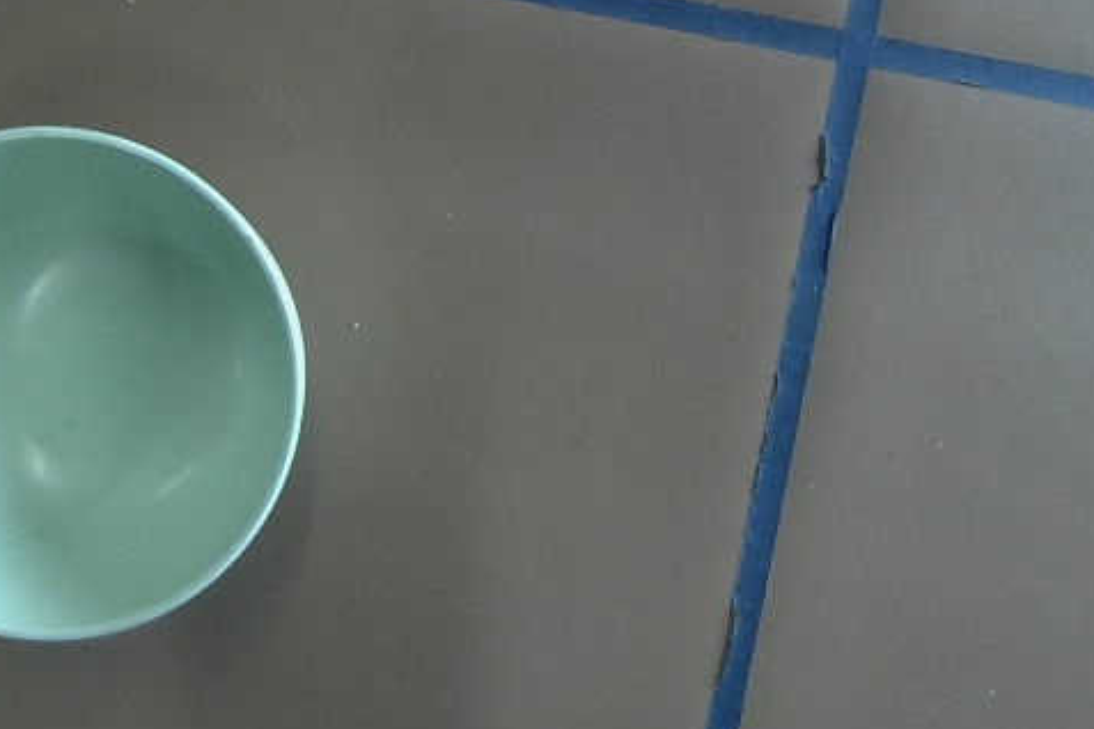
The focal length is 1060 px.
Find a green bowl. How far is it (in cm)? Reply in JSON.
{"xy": [65, 333], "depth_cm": 31.8}
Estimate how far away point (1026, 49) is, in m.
0.33
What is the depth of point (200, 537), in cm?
29.5
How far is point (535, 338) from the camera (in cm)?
33.2
